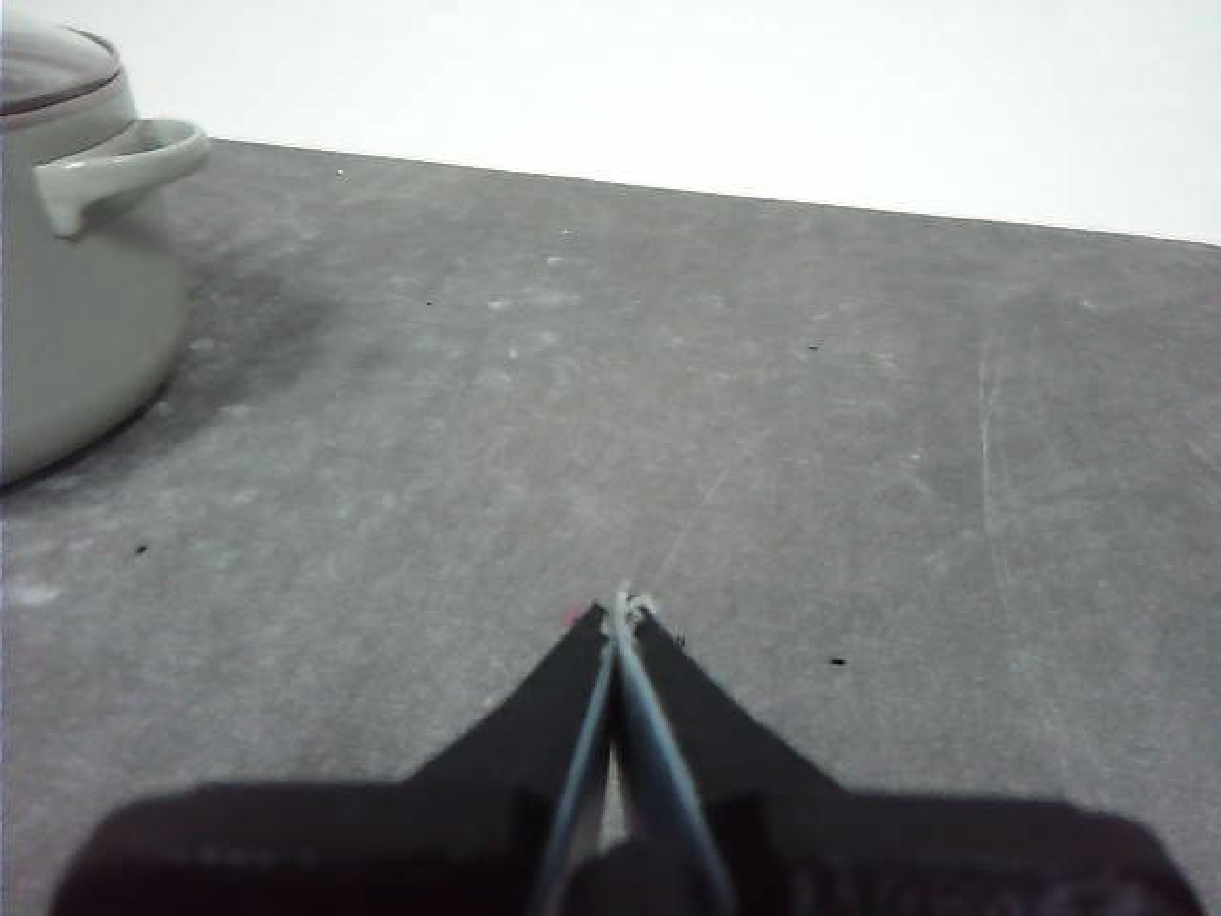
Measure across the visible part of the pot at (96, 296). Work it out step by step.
Physical span ≈ 15.7 cm
Opposite edges: (103, 42), (103, 430)
Span in pixels = 430 − 42 = 388 px
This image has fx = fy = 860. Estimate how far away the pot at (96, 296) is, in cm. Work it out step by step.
Depth = focal length × physical span / span in pixels = 860 × 15.7 / 388 = 34.8 cm
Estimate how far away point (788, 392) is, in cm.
44.5
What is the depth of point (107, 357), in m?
0.330
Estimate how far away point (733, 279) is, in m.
0.571
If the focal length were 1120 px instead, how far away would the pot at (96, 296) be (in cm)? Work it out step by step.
Depth = focal length × physical span / span in pixels = 1120 × 15.7 / 388 = 45.3 cm
